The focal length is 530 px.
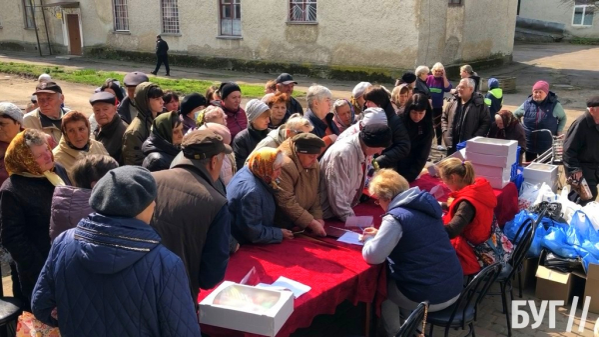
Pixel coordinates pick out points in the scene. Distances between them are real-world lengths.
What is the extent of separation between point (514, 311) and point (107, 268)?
13.3 feet

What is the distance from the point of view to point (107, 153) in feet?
16.8

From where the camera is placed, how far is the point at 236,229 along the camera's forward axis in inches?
156

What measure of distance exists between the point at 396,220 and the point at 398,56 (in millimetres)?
15628

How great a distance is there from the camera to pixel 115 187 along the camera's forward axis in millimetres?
2201

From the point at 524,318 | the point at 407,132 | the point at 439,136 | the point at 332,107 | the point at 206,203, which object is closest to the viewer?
the point at 206,203

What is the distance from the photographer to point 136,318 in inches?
88.2

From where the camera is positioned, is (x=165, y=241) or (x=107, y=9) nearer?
(x=165, y=241)

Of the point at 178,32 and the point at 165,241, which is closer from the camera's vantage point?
the point at 165,241

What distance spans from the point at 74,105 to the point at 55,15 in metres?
15.5

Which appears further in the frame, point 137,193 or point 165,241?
point 165,241

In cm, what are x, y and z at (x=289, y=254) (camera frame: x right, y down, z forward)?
(-8, 63, 388)

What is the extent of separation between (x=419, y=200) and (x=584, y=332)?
90.5 inches

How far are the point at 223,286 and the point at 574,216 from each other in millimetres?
3841

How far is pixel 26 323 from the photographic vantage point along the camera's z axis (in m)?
3.24

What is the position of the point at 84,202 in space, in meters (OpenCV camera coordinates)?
(-1.24, 0.20, 3.05)

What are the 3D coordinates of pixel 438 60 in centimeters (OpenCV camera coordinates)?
(505, -391, 1925)

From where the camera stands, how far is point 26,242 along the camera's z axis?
3354 mm

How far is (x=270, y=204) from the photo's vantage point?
402 cm

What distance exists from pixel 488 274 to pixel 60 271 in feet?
10.1

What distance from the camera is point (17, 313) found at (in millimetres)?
3443

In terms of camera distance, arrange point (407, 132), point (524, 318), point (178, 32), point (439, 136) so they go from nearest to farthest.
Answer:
point (524, 318), point (407, 132), point (439, 136), point (178, 32)

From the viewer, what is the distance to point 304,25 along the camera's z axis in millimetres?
20000
